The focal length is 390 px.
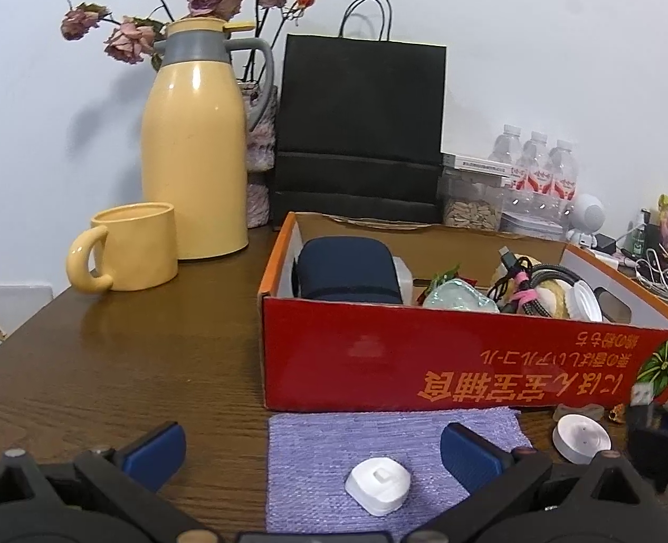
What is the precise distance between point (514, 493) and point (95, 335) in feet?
1.04

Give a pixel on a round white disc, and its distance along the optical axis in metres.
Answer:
(580, 437), 0.185 metres

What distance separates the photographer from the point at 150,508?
59 mm

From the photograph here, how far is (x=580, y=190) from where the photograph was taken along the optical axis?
2.322ft

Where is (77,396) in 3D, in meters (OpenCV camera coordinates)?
(-0.166, 0.075, 0.204)

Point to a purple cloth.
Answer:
[330,443]

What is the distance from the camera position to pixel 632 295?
0.29 m

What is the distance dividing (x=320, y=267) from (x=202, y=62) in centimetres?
32.2

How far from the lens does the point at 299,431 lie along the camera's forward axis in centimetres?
19.0

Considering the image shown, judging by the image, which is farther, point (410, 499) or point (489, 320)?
point (489, 320)

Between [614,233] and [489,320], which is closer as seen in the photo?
[489,320]

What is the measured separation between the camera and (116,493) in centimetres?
6.2

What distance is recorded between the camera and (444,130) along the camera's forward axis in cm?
67.9

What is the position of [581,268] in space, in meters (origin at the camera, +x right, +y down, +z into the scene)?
(0.277, -0.014, 0.377)

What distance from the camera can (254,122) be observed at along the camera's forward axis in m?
0.45

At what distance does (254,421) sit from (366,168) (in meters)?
0.47

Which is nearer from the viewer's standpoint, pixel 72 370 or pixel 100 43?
pixel 72 370

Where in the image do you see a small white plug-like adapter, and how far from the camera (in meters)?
(377, 484), 0.153 meters

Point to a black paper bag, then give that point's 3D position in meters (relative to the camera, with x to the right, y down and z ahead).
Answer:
(358, 125), at (0.039, -0.226, 0.575)

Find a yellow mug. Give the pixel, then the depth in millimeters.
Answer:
(131, 255), 352 millimeters

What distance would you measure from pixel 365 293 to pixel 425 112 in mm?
421

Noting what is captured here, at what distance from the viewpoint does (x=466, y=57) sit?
2.067 feet

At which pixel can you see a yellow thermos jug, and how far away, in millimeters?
(194, 162), 425 millimeters
